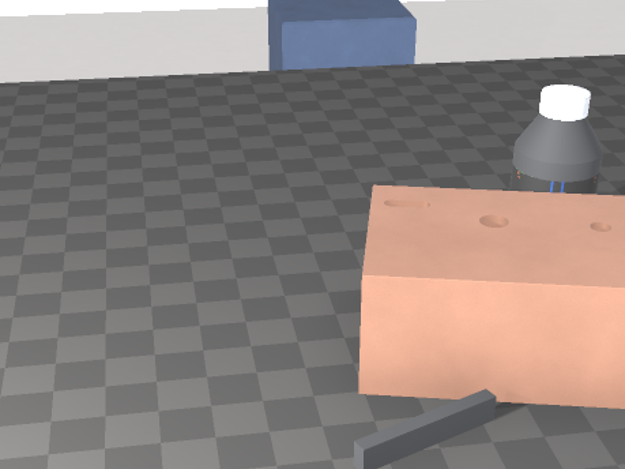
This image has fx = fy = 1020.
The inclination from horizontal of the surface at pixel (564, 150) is 57°.
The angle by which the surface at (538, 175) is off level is 89°.
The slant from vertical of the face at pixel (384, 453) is 0°.
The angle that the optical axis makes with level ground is 26°.
